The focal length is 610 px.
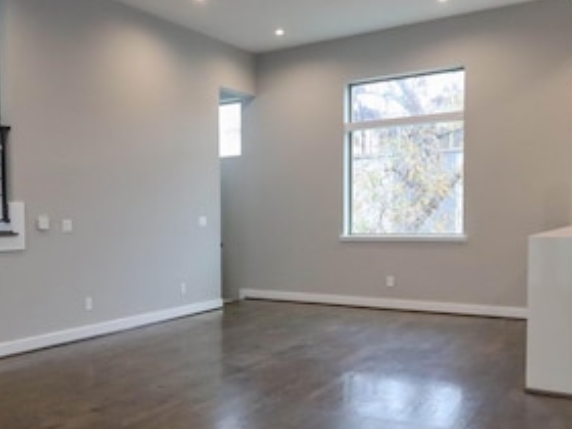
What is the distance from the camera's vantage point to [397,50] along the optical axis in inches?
316

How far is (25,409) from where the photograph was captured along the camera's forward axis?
3489 millimetres

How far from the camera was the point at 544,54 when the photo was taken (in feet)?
24.4

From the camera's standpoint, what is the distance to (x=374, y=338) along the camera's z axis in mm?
6127

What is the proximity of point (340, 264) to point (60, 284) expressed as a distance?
13.0ft

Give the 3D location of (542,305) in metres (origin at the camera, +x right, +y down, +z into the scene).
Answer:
(1.60, 0.61, 4.45)

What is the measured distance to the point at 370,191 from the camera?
8.29 metres

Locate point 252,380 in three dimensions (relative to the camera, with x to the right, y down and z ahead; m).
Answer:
(-0.26, 1.20, 4.37)

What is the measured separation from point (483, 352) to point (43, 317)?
3.88 metres

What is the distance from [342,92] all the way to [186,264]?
3.00 metres

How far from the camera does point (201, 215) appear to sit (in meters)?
7.64

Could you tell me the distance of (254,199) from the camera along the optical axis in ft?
28.8

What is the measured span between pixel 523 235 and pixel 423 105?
190 centimetres

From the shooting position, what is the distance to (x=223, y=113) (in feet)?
29.7

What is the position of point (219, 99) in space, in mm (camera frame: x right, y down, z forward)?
(-940, -1555, 8318)

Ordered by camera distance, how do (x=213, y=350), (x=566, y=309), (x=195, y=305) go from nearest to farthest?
(x=566, y=309) → (x=213, y=350) → (x=195, y=305)

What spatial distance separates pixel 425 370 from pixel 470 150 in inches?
140

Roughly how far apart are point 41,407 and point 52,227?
228 centimetres

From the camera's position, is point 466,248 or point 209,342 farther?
point 466,248

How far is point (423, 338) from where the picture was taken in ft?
20.4

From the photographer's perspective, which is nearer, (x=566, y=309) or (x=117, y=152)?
(x=566, y=309)

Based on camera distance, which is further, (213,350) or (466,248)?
(466,248)

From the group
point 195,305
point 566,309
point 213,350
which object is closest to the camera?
point 566,309
